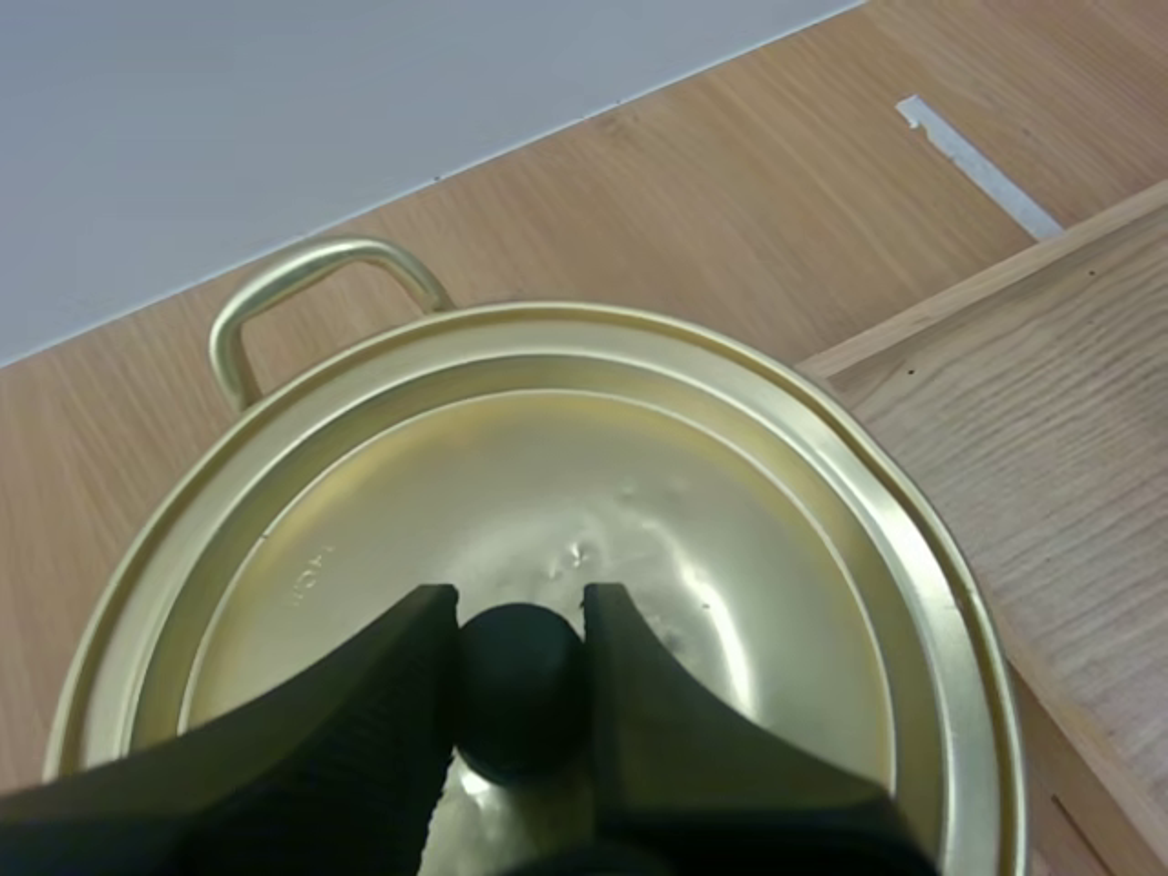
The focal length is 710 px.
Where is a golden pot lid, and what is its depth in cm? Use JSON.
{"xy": [513, 451], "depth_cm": 15.3}
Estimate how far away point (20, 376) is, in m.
0.250
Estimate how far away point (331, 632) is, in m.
0.139
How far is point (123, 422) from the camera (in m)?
0.241
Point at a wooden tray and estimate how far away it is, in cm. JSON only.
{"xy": [1015, 391], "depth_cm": 22.3}
